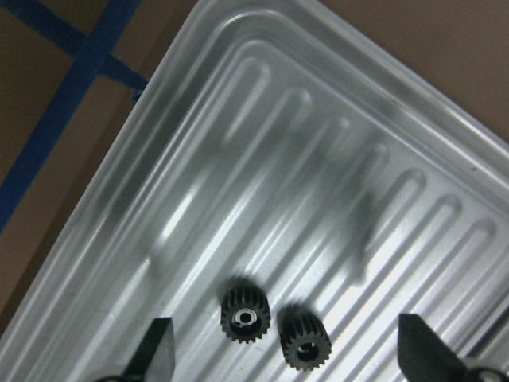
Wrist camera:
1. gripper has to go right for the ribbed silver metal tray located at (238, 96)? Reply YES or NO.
NO
